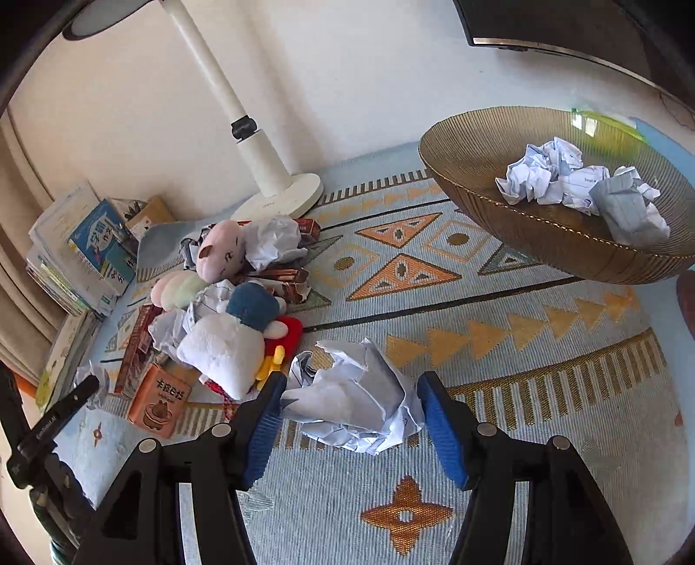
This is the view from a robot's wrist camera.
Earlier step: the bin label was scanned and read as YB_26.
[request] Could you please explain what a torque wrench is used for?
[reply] A torque wrench is used to tighten a bolt or nut to a specific, set amount of turning force.
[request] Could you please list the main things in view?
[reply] Gripper, crumpled paper, bowl, plush toys, lamp, books, patterned cloth, screen
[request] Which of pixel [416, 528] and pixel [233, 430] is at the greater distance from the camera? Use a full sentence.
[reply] Depth comparison of pixel [416, 528] and pixel [233, 430]: the farther is pixel [416, 528].
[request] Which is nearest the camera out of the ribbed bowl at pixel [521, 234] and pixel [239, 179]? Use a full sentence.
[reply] Out of the ribbed bowl at pixel [521, 234] and pixel [239, 179], closest to the camera is the ribbed bowl at pixel [521, 234].
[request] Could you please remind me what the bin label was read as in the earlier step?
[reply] The bin label was read as YB_26.
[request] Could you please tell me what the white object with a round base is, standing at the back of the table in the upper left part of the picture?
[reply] A desk lamp
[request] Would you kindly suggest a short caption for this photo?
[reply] Gripper tidying crumpled paper on a table
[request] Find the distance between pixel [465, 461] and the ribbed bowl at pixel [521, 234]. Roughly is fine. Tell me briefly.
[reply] Straight-line distance, pixel [465, 461] to the ribbed bowl at pixel [521, 234]: 110mm.
